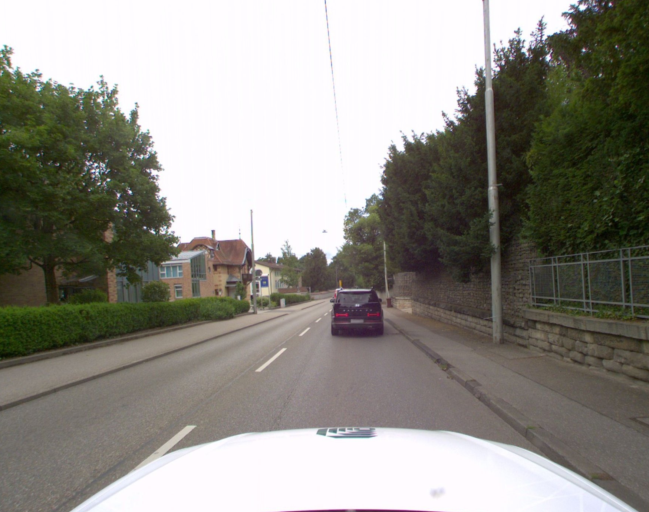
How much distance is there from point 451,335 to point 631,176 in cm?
679

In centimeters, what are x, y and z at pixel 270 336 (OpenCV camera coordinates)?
(-200, 299, 1323)

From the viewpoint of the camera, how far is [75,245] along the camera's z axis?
13.8 metres

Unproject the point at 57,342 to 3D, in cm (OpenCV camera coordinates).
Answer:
(-803, 261, 1102)

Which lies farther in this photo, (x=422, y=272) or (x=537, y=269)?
(x=422, y=272)

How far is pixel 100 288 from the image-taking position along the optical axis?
70.8 ft

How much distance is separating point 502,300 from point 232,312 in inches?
768

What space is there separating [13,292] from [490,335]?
69.0ft

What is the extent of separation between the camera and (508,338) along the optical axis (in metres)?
8.54

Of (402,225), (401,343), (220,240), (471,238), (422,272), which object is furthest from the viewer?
(220,240)

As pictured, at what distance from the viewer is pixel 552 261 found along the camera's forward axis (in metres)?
6.75

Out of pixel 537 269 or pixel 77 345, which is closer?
pixel 537 269

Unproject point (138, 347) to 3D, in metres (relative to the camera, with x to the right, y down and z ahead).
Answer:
(-6.07, 2.99, 11.84)

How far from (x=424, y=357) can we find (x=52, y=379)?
25.7ft

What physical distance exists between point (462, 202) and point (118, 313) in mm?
12730

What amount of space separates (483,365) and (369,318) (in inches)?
223

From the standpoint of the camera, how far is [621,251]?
5080mm

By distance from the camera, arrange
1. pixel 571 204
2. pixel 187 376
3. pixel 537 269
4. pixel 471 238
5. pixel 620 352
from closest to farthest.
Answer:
pixel 620 352 → pixel 571 204 → pixel 187 376 → pixel 537 269 → pixel 471 238

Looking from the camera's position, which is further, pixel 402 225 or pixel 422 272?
pixel 422 272

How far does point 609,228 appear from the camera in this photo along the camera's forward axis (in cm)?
539

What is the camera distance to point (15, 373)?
8.09 meters

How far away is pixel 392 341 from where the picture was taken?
10.8 meters

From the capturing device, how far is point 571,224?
6.22 m
